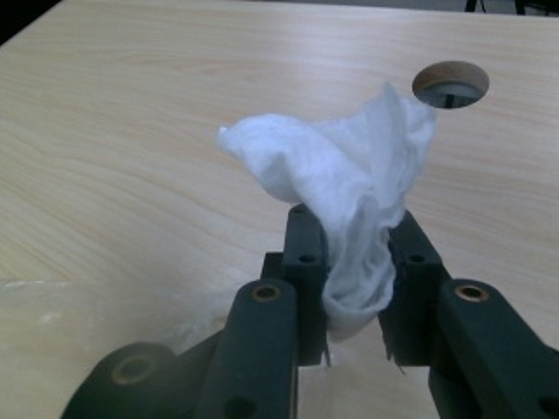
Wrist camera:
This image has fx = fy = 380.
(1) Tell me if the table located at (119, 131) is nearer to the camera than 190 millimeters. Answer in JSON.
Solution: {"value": false}
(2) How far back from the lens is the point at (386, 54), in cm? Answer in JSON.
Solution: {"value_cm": 28.4}
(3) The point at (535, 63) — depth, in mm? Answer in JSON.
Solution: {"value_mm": 239}
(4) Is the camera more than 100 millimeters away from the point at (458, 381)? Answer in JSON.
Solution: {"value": false}
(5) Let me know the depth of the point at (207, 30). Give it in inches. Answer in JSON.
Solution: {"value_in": 14.9}
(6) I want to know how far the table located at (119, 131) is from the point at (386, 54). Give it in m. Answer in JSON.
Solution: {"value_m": 0.222}
